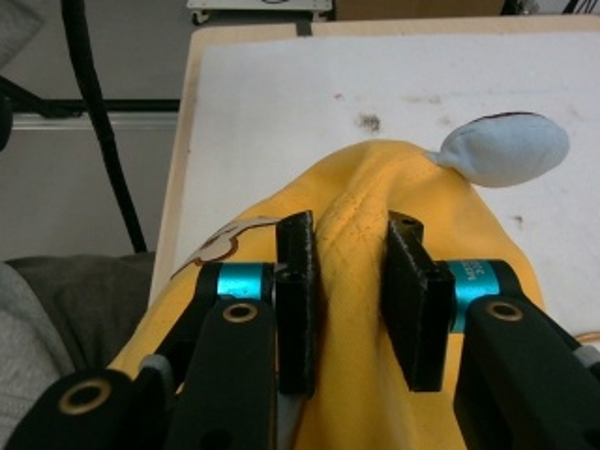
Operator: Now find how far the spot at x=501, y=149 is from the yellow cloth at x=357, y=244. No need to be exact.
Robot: 4 cm
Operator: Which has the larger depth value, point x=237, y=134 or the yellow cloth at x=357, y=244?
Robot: point x=237, y=134
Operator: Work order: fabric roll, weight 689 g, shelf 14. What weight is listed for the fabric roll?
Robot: The listed weight is 689 g.
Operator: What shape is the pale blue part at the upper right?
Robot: It is a rounded oval.
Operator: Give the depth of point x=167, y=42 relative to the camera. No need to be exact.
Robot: 179 cm
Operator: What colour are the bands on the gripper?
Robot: Shiny teal blue
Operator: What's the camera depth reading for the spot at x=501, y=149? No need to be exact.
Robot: 9 cm
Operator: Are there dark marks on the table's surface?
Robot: Yes, there are some dark marks on the white surface.
